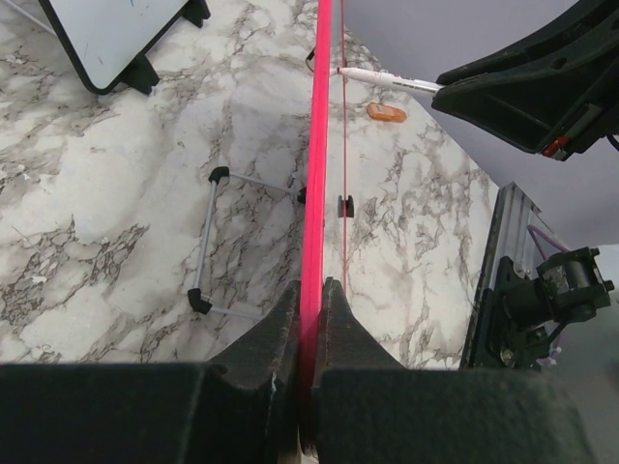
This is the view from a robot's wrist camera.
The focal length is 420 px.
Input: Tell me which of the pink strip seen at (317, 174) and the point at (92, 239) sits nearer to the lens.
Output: The closer one is the pink strip seen at (317, 174).
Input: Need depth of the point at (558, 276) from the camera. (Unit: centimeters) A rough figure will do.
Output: Depth: 53 centimeters.
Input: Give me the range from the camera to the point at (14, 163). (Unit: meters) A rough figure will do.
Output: That's 0.34 meters.
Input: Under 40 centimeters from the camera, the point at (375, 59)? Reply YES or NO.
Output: NO
